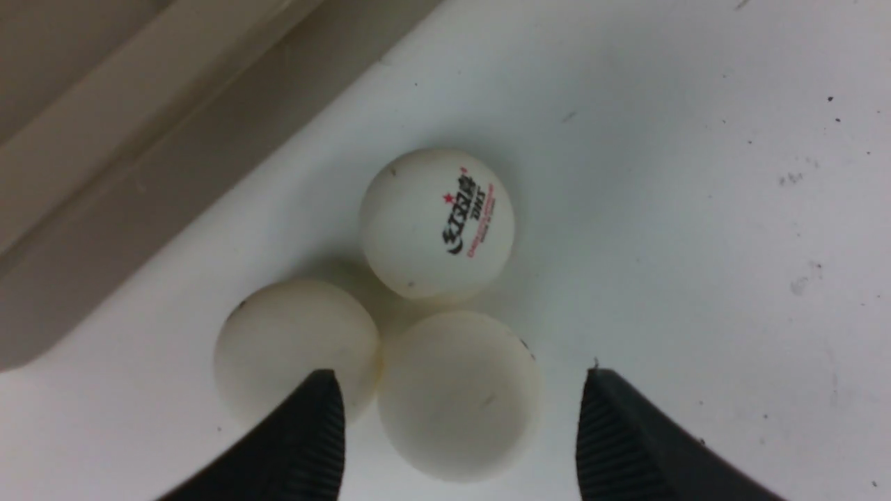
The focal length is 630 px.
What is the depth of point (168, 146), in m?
0.135
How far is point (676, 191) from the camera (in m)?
0.186
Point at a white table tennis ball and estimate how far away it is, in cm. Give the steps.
Pixel: (437, 211)
Edges: (360, 226), (514, 226)
Span in the image = 514 - 360 = 154 px
Real span ≈ 3.8 cm
Distance = focal length · real span / span in the image = 630 · 3.8 / 154 = 15.5 cm
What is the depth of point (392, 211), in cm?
14.7
